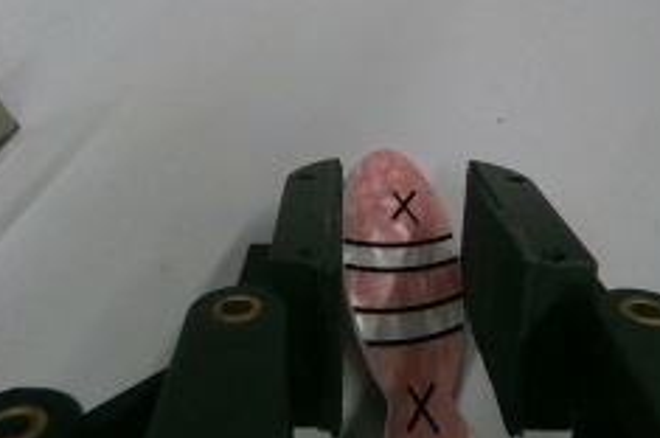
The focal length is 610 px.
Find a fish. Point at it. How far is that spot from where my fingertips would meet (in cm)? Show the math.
Where the fingertips would meet: at (403, 215), depth ≈ 11.4 cm
Fish: at (403, 276), depth ≈ 9.2 cm
Ahead = object depth - fingertip depth = 9.2 - 11.4 = -2.2 cm
Right of the fingertips ≈ -0.2 cm
Down from the fingertips ≈ 0.8 cm
Total distance = √(ahead² + right² + down²) = √((-2.2)² + (-0.2)² + 0.8²) = 2.3 cm
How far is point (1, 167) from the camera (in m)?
0.120
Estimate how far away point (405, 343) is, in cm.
8.7
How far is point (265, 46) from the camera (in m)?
0.137
